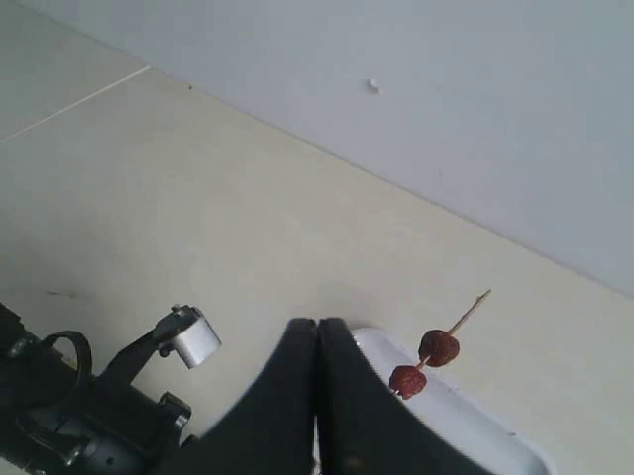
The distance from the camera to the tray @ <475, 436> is 37.5 cm.
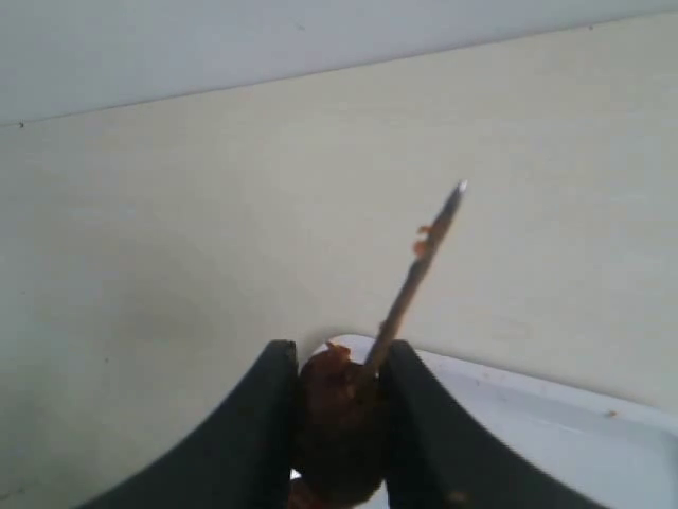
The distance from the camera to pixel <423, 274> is 27.3 cm.
